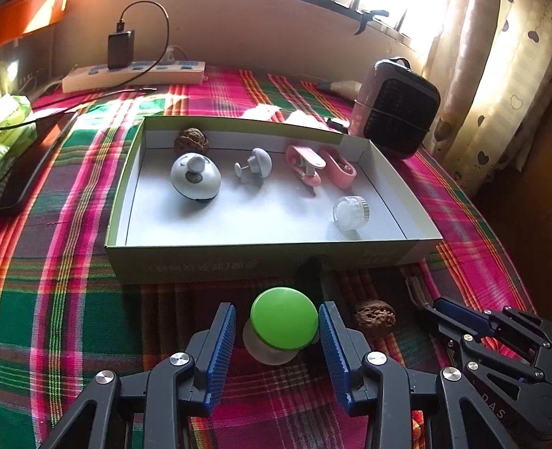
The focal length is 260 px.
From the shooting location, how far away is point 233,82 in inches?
15.94

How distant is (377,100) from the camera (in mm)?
284

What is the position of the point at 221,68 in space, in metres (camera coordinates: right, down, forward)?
(-0.112, -0.328, 0.461)

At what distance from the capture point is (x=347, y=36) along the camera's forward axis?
0.48 m

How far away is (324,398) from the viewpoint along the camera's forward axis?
0.12 m

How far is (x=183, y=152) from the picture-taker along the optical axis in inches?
7.90

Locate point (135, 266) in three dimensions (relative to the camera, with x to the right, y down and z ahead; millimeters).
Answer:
(-72, 20, 117)

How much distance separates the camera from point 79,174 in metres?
0.18

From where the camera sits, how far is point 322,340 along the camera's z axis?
10.4cm

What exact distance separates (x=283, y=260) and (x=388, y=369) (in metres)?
0.09

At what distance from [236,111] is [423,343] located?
12.78 inches

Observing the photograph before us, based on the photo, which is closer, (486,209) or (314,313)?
(314,313)

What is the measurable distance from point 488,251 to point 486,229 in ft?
0.22

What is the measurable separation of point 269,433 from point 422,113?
0.38 metres

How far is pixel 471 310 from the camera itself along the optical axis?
0.486 ft

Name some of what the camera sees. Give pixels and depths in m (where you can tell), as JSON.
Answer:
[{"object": "dark phone", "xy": [21, 176]}, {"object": "green-capped white jar", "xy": [282, 322], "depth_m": 0.112}, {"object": "power strip", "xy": [134, 72], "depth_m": 0.310}, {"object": "shallow cardboard box", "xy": [259, 256], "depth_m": 0.136}, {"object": "clear jar", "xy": [349, 212]}]

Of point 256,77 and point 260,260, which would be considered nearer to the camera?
point 260,260

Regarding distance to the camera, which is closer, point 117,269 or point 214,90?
point 117,269
